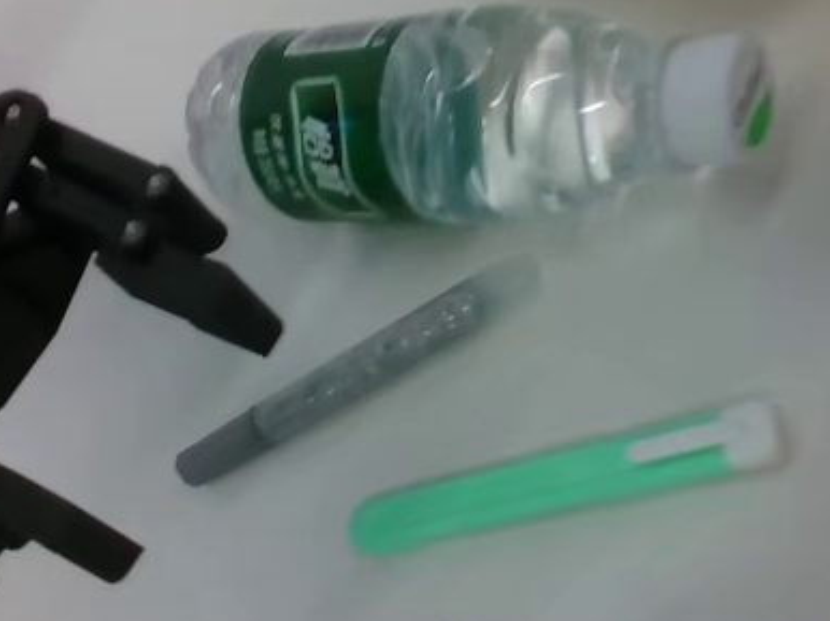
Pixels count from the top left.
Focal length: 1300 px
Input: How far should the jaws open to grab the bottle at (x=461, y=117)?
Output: 0.057 metres
